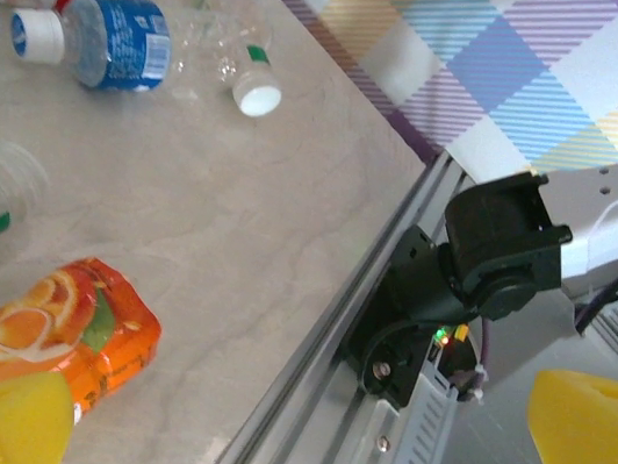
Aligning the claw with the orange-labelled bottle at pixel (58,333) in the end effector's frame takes 9.5 centimetres to the left and 4.6 centimetres down.
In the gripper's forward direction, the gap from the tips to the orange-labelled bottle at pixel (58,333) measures 7.6 centimetres.
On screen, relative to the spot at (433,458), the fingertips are higher.
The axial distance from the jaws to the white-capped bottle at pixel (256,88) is 32.7 centimetres.
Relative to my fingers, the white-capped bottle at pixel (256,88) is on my left.
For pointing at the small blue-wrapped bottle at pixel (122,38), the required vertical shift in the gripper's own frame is up.
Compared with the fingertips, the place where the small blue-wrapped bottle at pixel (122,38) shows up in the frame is higher.
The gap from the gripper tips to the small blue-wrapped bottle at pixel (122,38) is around 27.7 centimetres.
